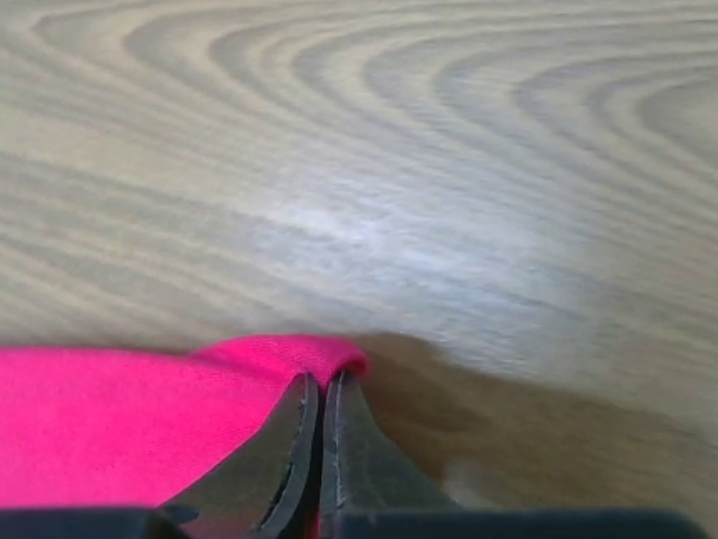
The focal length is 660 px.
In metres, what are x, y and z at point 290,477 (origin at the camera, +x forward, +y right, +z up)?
(0.086, -0.009, -0.027)

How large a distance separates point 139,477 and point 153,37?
132 mm

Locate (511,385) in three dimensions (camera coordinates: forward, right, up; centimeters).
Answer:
(15.1, 3.5, -2.7)

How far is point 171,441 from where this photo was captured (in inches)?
7.37

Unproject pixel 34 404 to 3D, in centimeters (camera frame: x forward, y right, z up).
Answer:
(21.6, -10.8, -4.5)

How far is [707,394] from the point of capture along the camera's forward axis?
0.13 meters

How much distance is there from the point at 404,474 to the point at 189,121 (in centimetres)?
14.1

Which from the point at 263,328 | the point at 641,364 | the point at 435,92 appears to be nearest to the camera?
the point at 641,364

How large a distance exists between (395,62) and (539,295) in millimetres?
67

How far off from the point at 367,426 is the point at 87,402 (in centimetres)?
13.1

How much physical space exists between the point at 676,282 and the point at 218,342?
0.12m

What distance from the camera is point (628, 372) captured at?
139 mm

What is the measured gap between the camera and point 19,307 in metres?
0.23

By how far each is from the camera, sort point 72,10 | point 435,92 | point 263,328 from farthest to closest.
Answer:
point 72,10
point 263,328
point 435,92

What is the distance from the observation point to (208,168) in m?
0.19

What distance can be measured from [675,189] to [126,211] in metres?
0.15

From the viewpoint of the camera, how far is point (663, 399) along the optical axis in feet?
0.45

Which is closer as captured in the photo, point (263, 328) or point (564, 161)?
point (564, 161)

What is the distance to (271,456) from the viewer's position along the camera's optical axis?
93 millimetres

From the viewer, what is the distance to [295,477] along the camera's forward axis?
86 mm

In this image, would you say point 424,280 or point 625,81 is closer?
point 625,81

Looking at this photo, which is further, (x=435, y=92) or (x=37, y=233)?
(x=37, y=233)

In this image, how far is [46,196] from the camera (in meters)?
0.23
